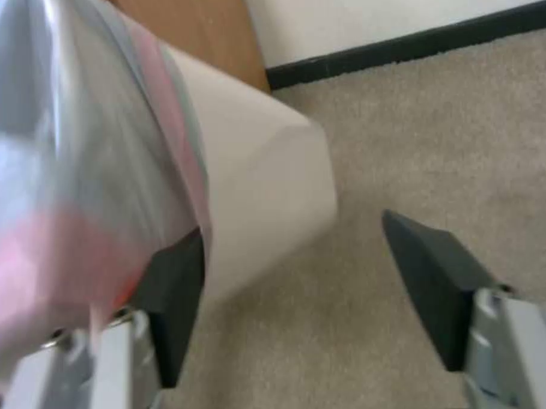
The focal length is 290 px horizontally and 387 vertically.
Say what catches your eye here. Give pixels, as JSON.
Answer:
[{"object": "trash can", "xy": [270, 191]}]

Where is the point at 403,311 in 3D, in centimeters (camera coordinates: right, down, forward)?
(23.3, 14.4, 51.8)

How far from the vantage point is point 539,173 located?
1.722 feet

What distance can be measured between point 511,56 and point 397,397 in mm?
589

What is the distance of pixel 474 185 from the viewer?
0.557 meters

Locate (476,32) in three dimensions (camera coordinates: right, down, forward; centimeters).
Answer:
(45.0, -28.7, 63.8)

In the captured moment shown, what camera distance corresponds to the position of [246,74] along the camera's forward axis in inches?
25.13

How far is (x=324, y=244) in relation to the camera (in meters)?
0.611

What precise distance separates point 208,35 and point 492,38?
0.621 metres

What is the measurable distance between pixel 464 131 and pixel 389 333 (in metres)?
0.356

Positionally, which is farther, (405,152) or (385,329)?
(405,152)

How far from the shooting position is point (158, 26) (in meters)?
0.371

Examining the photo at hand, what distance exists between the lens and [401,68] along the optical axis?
0.706m

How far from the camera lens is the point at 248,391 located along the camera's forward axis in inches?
21.69

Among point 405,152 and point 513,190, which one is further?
point 405,152

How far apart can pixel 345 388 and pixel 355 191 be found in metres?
0.296

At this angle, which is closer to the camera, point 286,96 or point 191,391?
point 191,391

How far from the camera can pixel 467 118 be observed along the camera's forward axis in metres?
0.610
